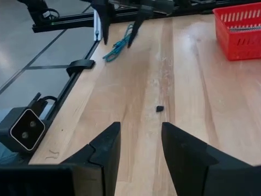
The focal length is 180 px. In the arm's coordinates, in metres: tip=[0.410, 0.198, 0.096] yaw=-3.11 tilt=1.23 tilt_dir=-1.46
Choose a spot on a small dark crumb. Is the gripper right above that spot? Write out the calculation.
Small dark crumb: pixel (160, 109)
Spot straight below the gripper: (155, 195)
Error right in the image: about 0.022 m
Error up in the image: about 0.112 m
Image right, in the arm's axes = (cos(yaw), sin(yaw)) = (cos(-3.11), sin(-3.11)) = (-1.000, -0.032)
Image up, in the arm's axes = (-sin(yaw), cos(yaw)) = (0.032, -1.000)
Move = error right * image right + error up * image up = 0.022 * (-1.000, -0.032) + 0.112 * (0.032, -1.000) = (-0.018, -0.113) m
Goal = tip + move = (0.410, 0.198) + (-0.018, -0.113) = (0.392, 0.085) m
Distance to move = sqrt((-0.018)^2 + (-0.113)^2) = 0.114 m
Lined up (within 0.02 m)? 0.114 >= 0.02, so no
